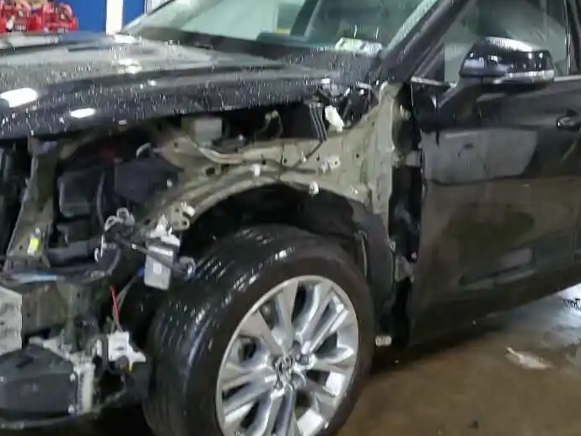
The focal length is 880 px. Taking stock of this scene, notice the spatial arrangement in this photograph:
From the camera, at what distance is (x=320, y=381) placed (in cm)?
265

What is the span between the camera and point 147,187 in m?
2.29

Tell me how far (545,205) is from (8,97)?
2.00 m

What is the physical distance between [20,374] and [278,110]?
3.28 feet

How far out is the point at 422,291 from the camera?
2896 millimetres

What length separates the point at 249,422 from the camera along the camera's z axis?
2515 millimetres

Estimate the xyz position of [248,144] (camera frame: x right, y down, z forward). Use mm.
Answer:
(-115, -201, 2398)

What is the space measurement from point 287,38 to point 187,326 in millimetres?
1182

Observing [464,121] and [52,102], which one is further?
[464,121]

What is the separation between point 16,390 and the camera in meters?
2.02

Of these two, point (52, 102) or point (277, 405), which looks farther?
point (277, 405)

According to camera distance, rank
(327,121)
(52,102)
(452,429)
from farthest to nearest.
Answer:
(452,429) > (327,121) > (52,102)

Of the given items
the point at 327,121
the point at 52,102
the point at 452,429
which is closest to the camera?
the point at 52,102

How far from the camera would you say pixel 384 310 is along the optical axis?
290 cm

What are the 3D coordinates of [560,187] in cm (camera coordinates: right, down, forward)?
(101, -11, 325)

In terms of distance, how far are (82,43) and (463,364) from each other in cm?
196

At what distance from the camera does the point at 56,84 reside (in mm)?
2159

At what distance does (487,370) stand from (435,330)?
66cm

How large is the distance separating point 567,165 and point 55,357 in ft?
6.64

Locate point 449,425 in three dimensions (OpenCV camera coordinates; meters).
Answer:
(0.55, 0.73, 3.07)

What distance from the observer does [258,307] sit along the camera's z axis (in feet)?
7.77

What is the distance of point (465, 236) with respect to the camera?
2.94m

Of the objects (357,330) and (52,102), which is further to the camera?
(357,330)
